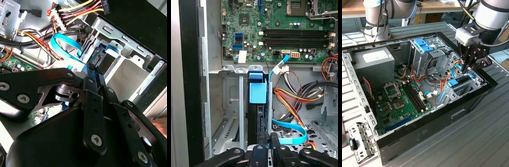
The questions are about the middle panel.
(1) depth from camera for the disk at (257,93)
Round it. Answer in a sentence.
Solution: The camera is 17 centimetres from the disk at (257,93).
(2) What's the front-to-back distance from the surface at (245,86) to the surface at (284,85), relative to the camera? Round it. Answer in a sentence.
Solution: The gap is 14 centimetres.
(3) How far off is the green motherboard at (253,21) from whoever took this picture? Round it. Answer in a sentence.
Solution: The depth is 30 centimetres.
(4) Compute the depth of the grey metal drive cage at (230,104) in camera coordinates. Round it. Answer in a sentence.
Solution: It's about 34 centimetres away.
